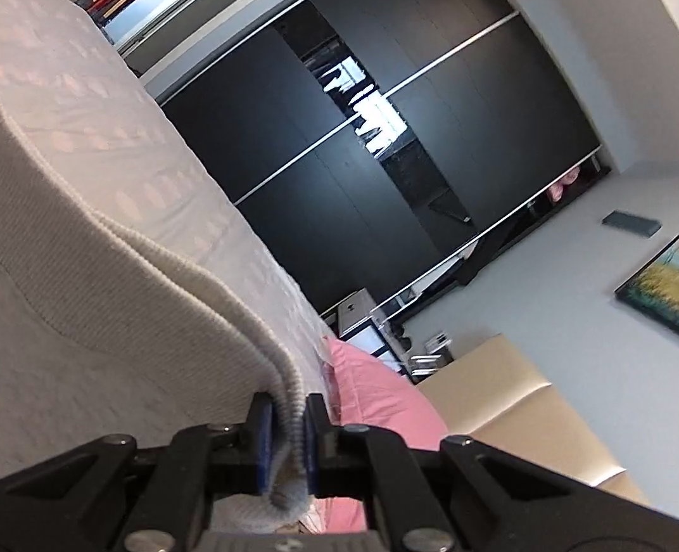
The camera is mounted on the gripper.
Does the gap between the lens and the spot at pixel (363,255) exceed 2 metres? (yes/no)
yes
Does the gap between the lens and the spot at pixel (477,210) exceed 1.4 metres? (yes/no)
yes
Does the gap between the lens and the spot at pixel (601,187) exceed 2 metres? (yes/no)
yes
